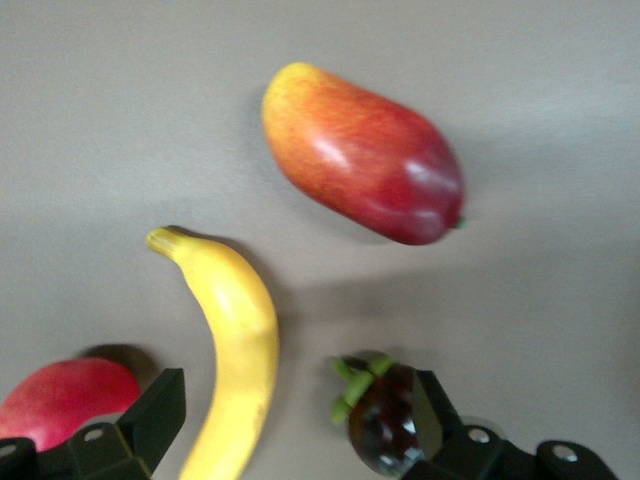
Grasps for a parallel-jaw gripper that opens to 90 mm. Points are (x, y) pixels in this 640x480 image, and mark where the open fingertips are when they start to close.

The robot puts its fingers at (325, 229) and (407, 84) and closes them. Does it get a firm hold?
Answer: Yes

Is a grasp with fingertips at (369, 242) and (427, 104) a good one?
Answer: Yes

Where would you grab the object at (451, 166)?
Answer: [[327, 228], [400, 83]]

